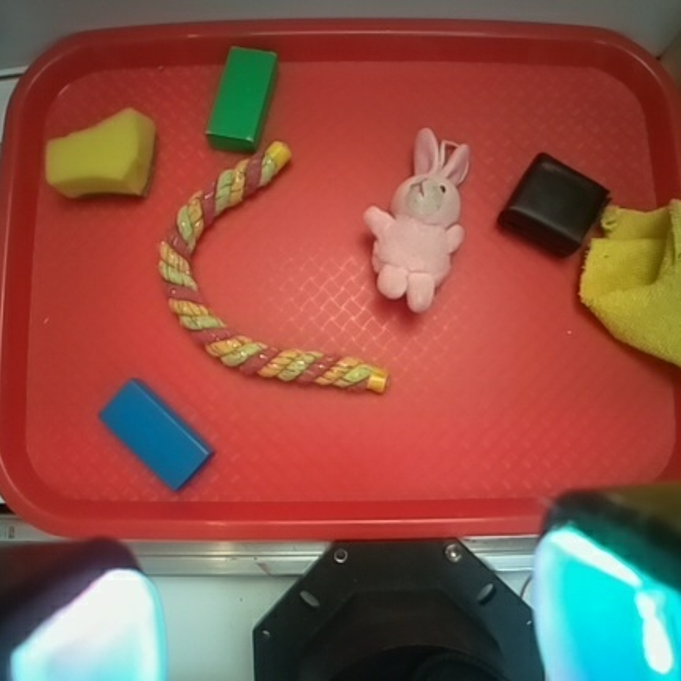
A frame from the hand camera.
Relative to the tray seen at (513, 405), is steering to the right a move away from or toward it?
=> toward
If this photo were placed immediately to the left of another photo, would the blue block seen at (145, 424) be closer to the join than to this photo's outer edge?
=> no
